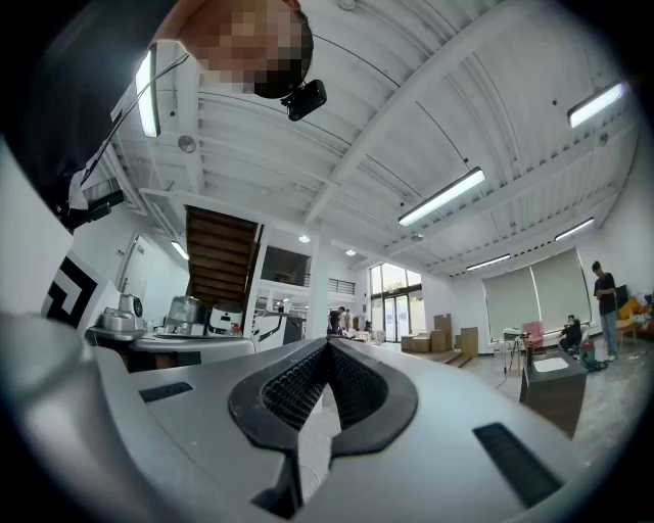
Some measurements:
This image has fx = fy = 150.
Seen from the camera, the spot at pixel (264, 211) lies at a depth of 2.0 metres.
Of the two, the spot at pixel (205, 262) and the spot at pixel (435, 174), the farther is the spot at pixel (205, 262).
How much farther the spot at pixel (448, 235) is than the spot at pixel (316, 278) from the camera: 0.3 metres.
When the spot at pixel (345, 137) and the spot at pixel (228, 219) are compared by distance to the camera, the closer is the spot at pixel (345, 137).
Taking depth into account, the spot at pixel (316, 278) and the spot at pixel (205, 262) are 2.2 metres apart.
